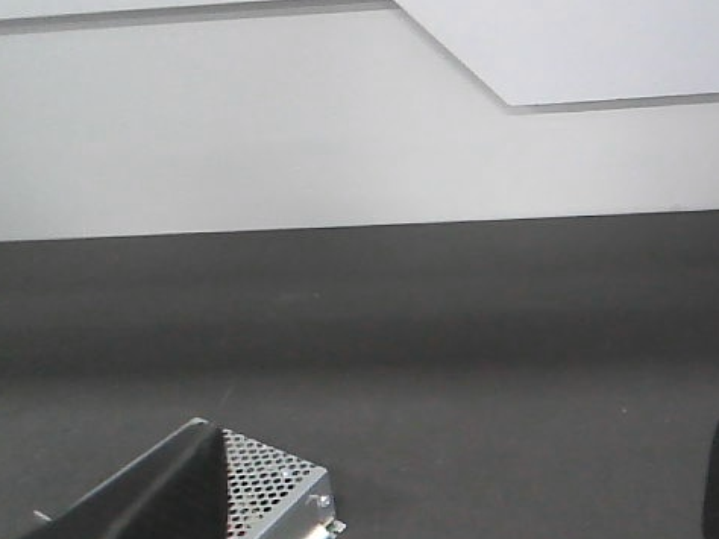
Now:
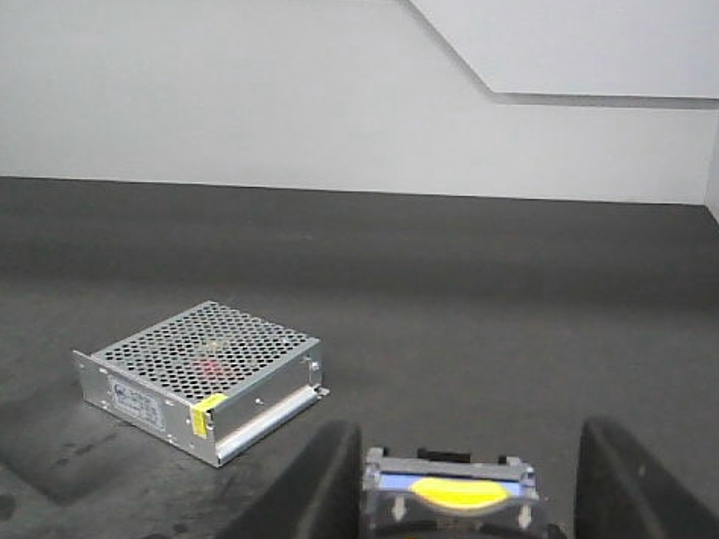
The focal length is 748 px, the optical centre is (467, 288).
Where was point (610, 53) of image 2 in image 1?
[641, 48]
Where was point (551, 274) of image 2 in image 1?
[596, 321]
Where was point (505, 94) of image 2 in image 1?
[524, 106]
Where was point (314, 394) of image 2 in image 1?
[327, 534]
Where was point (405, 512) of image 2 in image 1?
out of view
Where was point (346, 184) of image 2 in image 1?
[355, 219]
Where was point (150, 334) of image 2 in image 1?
hidden
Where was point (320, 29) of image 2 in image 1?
[307, 53]
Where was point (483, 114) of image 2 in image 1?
[500, 129]
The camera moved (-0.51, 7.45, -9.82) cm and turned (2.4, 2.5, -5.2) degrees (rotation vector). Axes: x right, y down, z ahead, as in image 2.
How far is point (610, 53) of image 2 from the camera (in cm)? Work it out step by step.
Same point in image 1: (641, 48)
Lens distortion: small
Corrected for the turn = (641, 48) rotated by (-2.4, -2.5, 5.2) degrees = (624, 99)
Disparity in y = 99 − 53 = 46 px
Pixels from centre = 99 − 288 = -189 px
Depth = (focal length × move down − pixels from centre × move ahead) / disparity = (748 × 7.45 − (-189) × (-9.82)) / 46 = (5572.6 − 1855.98) / 46 = 3716.62 / 46 = 80.8 cm
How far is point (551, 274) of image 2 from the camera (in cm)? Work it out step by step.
Same point in image 1: (596, 321)
Lens distortion: small
Corrected for the turn = (596, 321) rotated by (-2.4, -2.5, 5.2) degrees = (558, 362)
Disparity in y = 362 − 274 = 88 px
Pixels from centre = 362 − 288 = 74 px
Depth = (focal length × move down − pixels from centre × move ahead) / disparity = (748 × 7.45 − 74 × (-9.82)) / 88 = (5572.6 − (-726.68)) / 88 = 6299.28 / 88 = 71.6 cm
